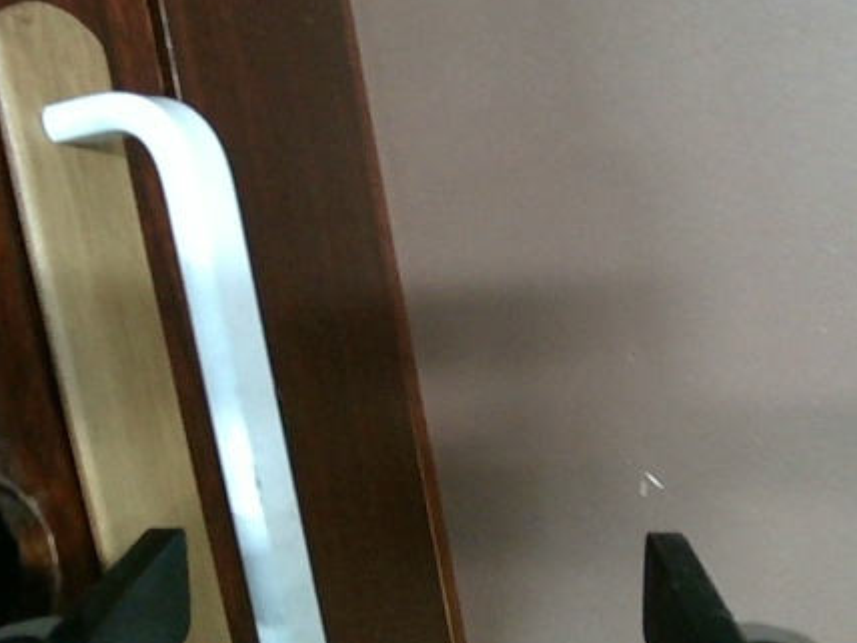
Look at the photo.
Input: how far is the pale brass-coloured plate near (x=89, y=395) off the gripper centerline, left or right?
Output: Left: 6.2 cm
Input: How far should the fingers shift up or down, in the wrist frame, to be in line with the pale brass-coloured plate?
Output: Up: 4.1 cm
